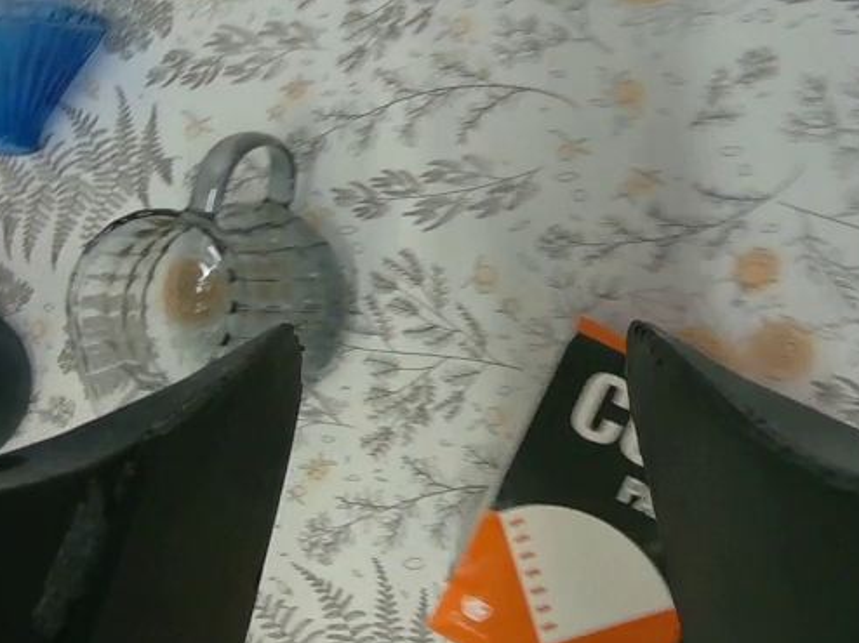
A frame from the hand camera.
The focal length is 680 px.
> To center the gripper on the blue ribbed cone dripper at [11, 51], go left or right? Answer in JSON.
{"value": "left"}
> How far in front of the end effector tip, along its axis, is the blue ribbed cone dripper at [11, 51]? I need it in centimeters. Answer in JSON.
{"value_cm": 23.2}
